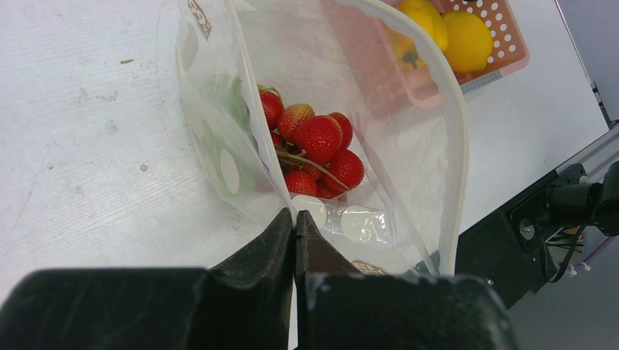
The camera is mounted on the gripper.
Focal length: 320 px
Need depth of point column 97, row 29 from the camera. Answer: About 31.0 centimeters.
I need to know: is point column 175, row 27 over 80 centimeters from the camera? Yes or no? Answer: No
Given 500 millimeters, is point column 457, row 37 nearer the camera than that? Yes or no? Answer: Yes
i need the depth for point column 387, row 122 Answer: Somewhere near 40.4 centimeters.
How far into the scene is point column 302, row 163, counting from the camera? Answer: It's about 29.5 centimeters away.
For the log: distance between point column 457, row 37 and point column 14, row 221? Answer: Somewhere around 51.3 centimeters.
